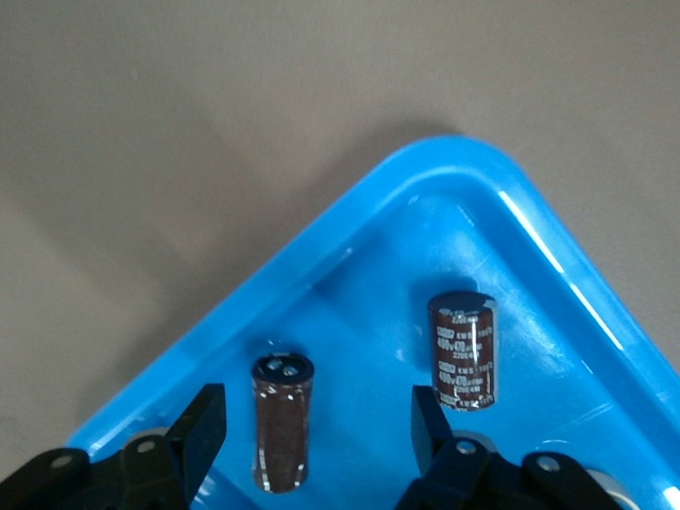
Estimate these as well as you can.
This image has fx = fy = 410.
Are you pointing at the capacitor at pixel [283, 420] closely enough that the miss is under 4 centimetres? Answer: Yes
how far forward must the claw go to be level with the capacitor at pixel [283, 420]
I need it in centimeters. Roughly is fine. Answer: 2 centimetres
